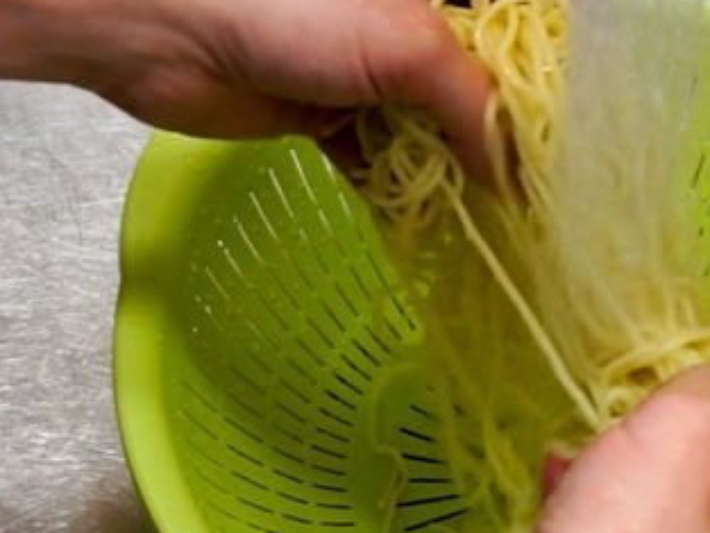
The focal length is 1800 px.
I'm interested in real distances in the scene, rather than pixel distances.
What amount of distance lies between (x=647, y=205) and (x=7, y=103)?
20.2 inches

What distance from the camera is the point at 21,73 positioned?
2.80 feet

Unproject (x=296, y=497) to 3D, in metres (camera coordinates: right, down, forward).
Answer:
(-0.03, 0.13, 0.98)

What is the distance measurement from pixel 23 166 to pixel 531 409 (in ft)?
1.39

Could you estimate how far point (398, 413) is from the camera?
3.37 feet

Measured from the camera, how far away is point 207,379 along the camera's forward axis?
0.94 meters

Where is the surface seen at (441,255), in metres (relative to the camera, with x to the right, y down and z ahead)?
(0.04, -0.01, 0.92)

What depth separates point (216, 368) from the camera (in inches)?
37.6

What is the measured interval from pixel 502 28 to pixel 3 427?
16.5 inches

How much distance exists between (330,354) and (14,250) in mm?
247

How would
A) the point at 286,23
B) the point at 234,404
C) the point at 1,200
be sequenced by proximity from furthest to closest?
the point at 1,200, the point at 234,404, the point at 286,23

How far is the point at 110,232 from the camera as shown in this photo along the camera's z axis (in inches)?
45.8

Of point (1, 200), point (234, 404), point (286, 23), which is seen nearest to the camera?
point (286, 23)

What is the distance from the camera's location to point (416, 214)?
2.89ft

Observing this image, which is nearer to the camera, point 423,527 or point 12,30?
point 12,30

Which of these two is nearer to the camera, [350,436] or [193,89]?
[193,89]

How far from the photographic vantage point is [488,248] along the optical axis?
2.93ft

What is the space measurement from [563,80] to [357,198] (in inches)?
8.1

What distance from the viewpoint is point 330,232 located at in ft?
3.41

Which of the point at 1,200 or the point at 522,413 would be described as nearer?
the point at 522,413

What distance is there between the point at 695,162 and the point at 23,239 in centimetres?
46

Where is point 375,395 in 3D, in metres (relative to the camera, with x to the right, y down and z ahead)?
(0.01, 0.07, 1.02)

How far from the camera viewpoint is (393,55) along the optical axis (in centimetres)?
81
